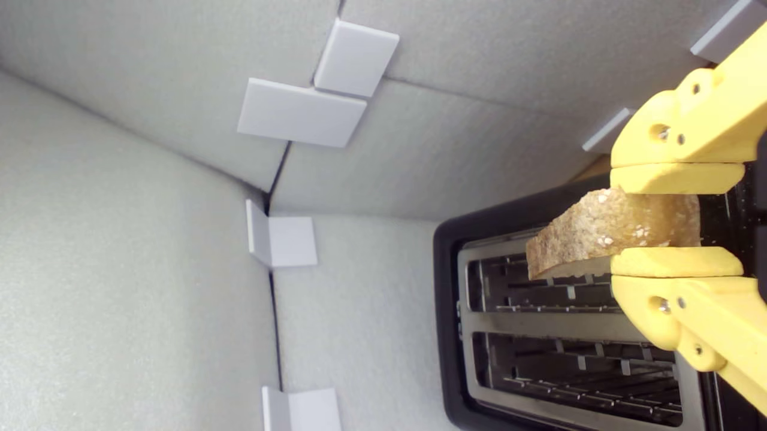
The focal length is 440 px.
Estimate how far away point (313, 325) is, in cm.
55.4
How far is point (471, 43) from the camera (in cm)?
43.9
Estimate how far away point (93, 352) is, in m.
0.318
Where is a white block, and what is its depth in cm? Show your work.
Location: (361, 45)
Edges: (344, 92), (368, 27)
Span in the image = √((368 - 344)² + (92 - 27)²) = 69 px
True span ≈ 7.0 cm
Distance from the camera = focal length × true span / span in the image = 440 × 7.0 / 69 = 44.6 cm
